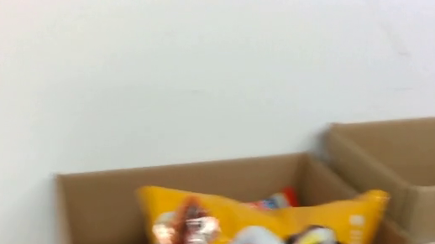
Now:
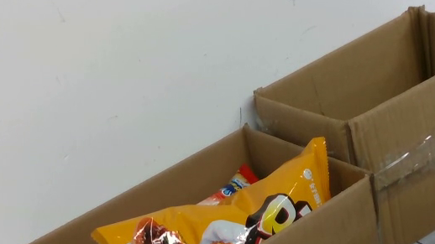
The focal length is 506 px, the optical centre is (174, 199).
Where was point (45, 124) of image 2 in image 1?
[131, 71]
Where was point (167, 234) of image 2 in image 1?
[209, 219]
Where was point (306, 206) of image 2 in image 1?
out of view
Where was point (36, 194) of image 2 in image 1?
[94, 132]
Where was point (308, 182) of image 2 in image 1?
[352, 227]
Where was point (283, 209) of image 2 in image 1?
[321, 242]
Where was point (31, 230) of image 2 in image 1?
[75, 162]
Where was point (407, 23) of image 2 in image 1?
out of view
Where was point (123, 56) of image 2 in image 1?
[228, 39]
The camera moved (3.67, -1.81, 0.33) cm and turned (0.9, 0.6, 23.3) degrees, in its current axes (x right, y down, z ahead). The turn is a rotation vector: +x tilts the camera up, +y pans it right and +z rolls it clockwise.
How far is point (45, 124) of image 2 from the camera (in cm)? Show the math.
Same point in image 1: (131, 71)
Lens distortion: small
Corrected for the turn = (131, 71) rotated by (-0.9, -0.6, -23.3) degrees = (81, 107)
Shift in x = 81 - 45 = 36 px
Pixels from centre = 81 - 174 = -93 px
Depth = (focal length × move right - pixels from centre × move ahead) / shift = (506 × 3.67 - (-93) × 0.33) / 36 = (1857.02 - (-30.69)) / 36 = 1887.71 / 36 = 52.4 cm
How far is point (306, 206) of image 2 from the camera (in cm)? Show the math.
Same point in image 1: out of view, so can't triangulate
Depth ≈ 47.1 cm
